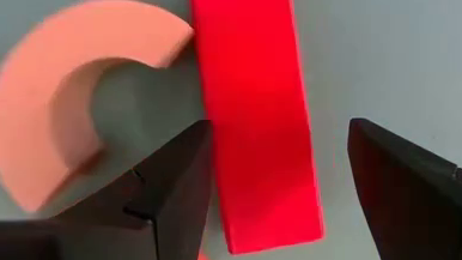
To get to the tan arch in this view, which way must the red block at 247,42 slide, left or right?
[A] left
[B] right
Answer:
[A] left
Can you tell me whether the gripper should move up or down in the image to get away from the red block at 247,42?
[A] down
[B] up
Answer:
[A] down
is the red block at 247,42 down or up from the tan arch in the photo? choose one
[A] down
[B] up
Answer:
[B] up
